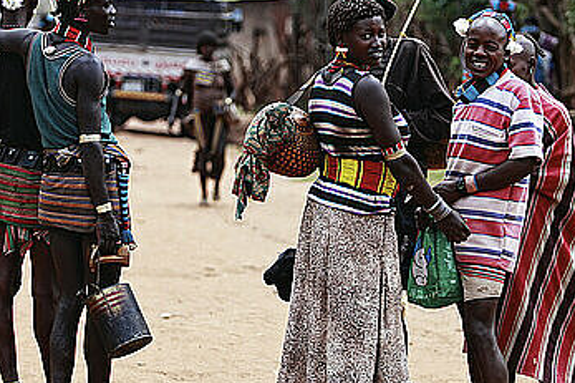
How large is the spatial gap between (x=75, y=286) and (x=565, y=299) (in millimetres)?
2063

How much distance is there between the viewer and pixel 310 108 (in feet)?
33.2

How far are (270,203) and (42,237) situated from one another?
19.3 m

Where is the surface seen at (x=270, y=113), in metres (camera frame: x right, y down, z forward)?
(-0.06, -0.30, 10.26)

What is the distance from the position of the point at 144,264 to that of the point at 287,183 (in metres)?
13.5

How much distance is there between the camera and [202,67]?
1091 inches

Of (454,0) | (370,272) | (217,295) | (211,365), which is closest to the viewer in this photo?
(370,272)

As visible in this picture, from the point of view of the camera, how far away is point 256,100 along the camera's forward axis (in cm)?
5383

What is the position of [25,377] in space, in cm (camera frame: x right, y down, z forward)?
(-132, 94, 1334)

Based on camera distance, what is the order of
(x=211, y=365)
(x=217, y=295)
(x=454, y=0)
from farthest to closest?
(x=454, y=0)
(x=217, y=295)
(x=211, y=365)

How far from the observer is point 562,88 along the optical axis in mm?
37526

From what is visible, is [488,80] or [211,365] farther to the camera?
[211,365]

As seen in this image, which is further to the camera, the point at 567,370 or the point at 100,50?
the point at 100,50

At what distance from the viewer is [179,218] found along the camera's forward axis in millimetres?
26815

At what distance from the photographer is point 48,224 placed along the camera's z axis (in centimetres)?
1056

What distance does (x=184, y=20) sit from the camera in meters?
47.7

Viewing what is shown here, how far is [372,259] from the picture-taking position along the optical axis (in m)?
9.97

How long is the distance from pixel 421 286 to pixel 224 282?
9.55 metres

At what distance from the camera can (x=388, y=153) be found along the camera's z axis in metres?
9.66

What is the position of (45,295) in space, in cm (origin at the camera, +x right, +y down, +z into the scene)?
(-102, 44, 1108)

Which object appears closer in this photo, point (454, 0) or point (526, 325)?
point (526, 325)

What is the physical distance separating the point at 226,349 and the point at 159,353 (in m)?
0.54

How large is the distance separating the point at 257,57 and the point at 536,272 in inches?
1723
